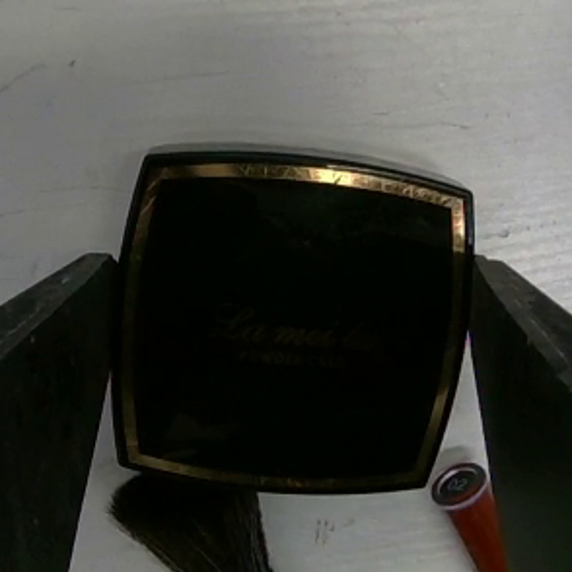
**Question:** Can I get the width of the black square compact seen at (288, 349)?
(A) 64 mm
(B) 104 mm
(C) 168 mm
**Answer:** A

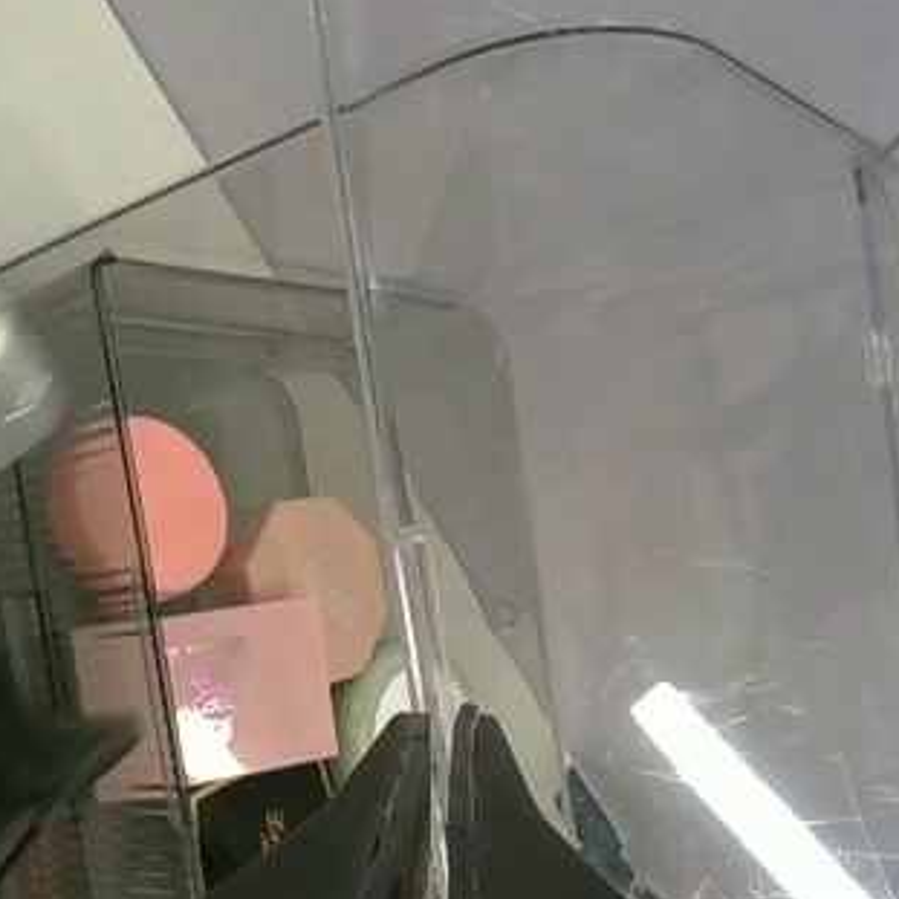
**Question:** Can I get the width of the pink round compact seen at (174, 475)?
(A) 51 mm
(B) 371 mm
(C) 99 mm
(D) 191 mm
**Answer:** A

